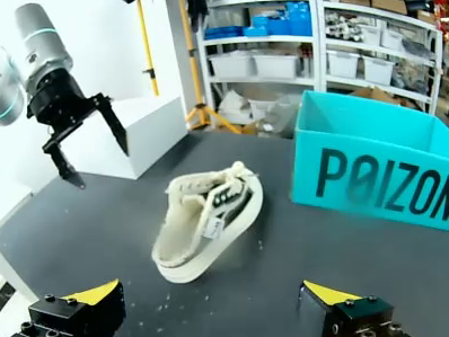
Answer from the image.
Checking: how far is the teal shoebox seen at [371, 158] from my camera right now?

13 inches

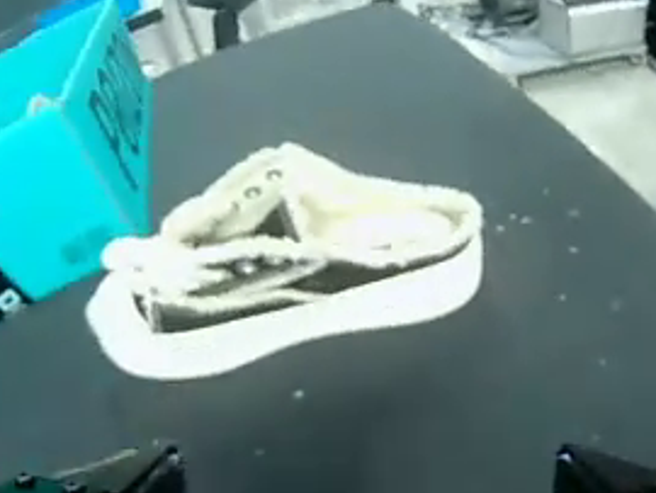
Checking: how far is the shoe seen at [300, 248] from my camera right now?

10 inches

